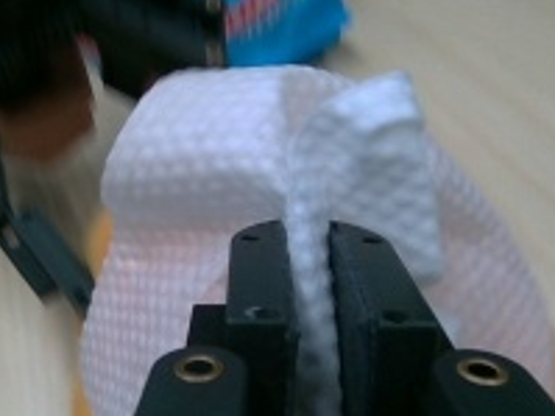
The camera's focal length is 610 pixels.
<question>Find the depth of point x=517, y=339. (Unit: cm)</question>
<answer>13.6 cm</answer>
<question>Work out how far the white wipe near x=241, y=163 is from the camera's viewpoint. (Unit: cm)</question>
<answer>10.2 cm</answer>
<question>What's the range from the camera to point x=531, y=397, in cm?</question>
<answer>6.4 cm</answer>
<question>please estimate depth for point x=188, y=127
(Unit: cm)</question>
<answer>11.4 cm</answer>
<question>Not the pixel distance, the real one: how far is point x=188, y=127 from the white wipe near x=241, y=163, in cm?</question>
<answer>1.8 cm</answer>
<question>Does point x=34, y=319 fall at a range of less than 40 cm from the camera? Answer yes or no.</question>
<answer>Yes</answer>
